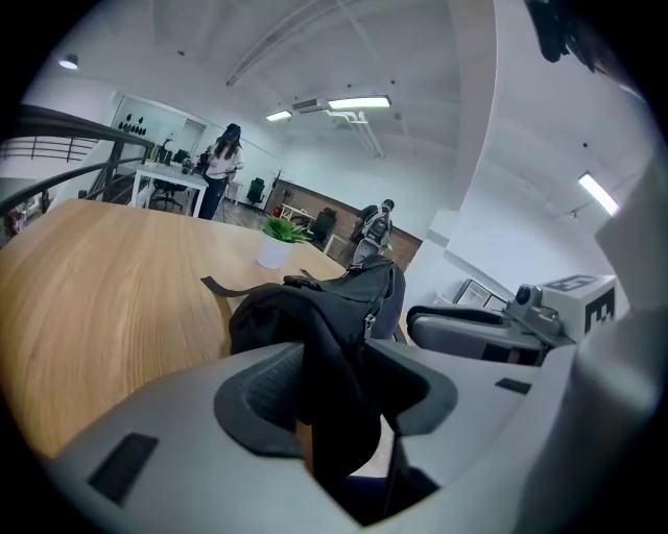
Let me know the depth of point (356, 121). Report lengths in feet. 7.1 ft
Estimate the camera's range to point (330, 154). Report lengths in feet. 12.1 ft
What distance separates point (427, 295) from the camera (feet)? 8.4 ft
